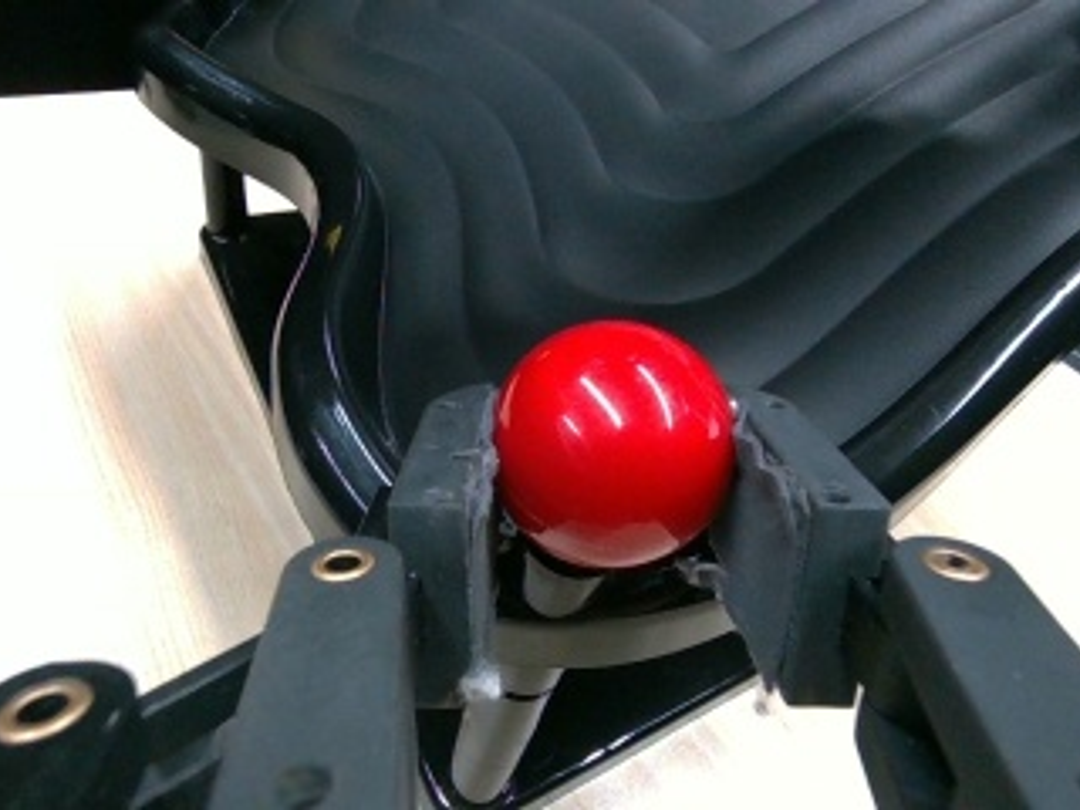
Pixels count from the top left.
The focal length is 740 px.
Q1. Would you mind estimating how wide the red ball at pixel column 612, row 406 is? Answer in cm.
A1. Close to 2.8 centimetres.

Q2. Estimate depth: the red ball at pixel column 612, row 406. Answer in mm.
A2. Roughly 85 millimetres from the viewpoint.

